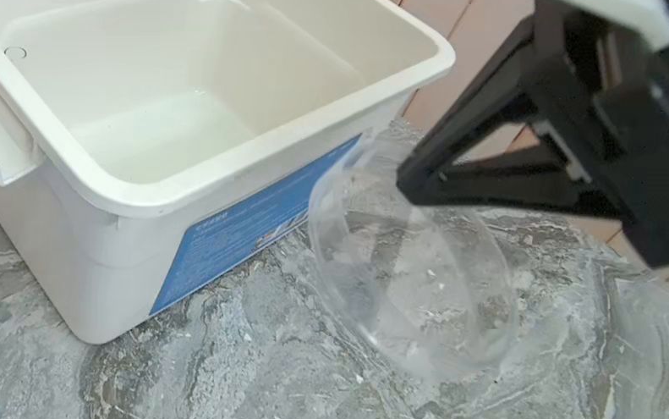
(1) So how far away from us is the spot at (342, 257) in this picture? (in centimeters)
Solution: 53.1 cm.
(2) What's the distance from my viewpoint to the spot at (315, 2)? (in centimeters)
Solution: 50.8 cm.
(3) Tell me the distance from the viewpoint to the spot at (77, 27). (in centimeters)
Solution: 41.6 cm.
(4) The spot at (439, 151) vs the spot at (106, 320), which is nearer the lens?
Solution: The spot at (439, 151).
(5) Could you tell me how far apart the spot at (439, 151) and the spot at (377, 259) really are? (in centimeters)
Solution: 29.9 cm.
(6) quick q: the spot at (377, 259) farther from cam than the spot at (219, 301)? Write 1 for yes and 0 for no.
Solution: 1
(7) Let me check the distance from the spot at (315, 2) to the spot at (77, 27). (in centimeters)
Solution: 20.7 cm.
